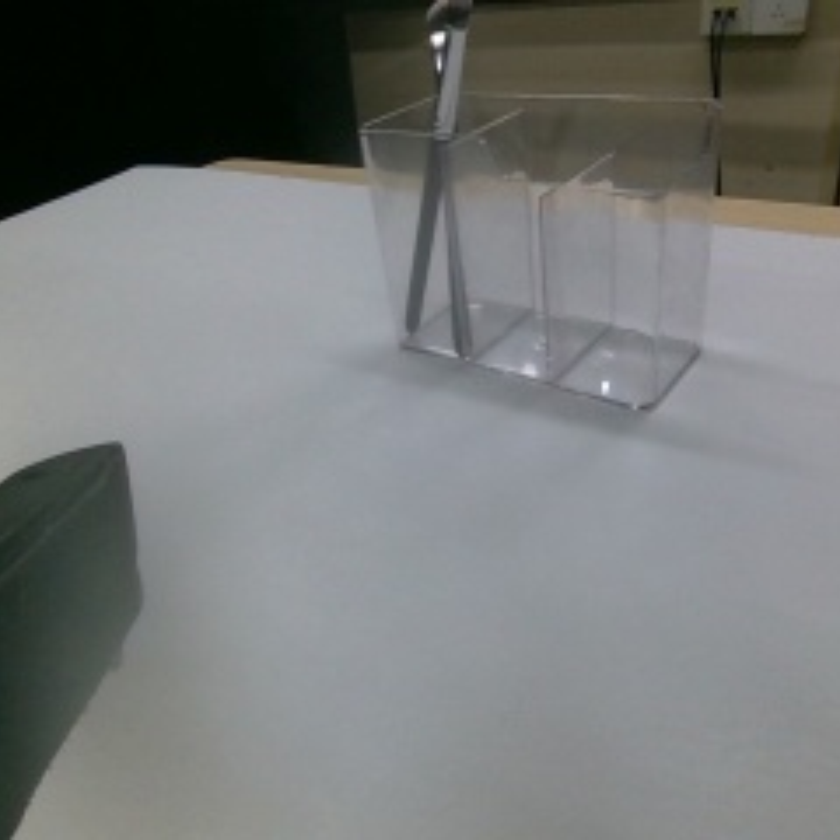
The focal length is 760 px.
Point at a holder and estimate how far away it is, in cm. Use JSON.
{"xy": [544, 253], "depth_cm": 27.8}
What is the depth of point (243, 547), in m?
0.256
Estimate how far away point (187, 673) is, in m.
0.214
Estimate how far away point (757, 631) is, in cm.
20.2
